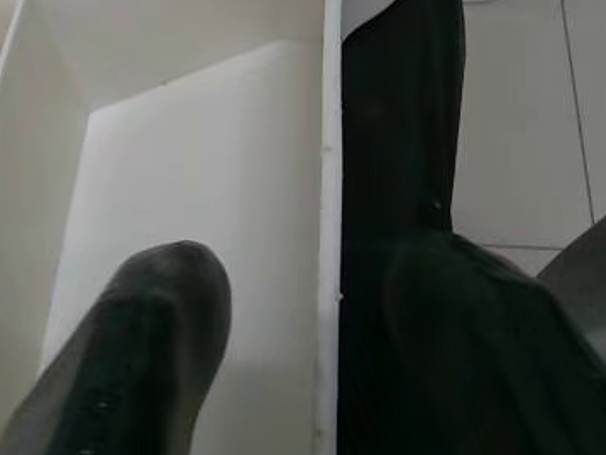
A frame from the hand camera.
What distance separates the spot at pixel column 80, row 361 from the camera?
About 6.5 cm from the camera.
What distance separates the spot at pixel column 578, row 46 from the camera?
About 98.3 cm from the camera.
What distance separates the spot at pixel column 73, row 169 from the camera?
About 16.8 cm from the camera.
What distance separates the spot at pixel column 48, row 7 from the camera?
About 15.4 cm from the camera.
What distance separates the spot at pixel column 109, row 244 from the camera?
About 15.9 cm from the camera.
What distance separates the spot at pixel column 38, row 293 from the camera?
About 14.4 cm from the camera.
